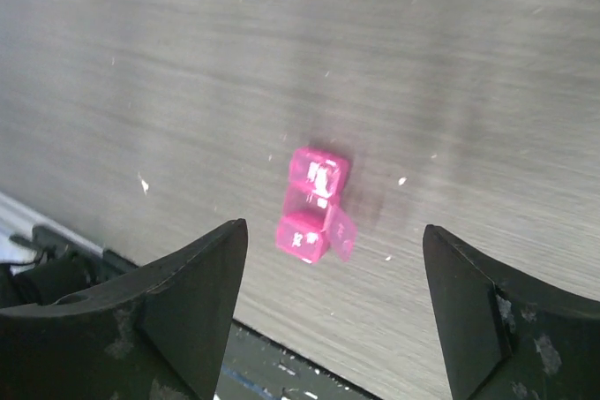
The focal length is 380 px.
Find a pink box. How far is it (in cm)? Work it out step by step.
Pixel: (319, 169)
Edges: (290, 163), (345, 181)
Span in the image = √((345 - 290)² + (181 - 163)²) = 58 px
True span ≈ 4.4 cm
Distance from the camera = focal length · true span / span in the image = 380 · 4.4 / 58 = 28.8 cm
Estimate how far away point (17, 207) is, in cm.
52.0
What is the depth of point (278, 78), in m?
0.30
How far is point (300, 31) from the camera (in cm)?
28.4
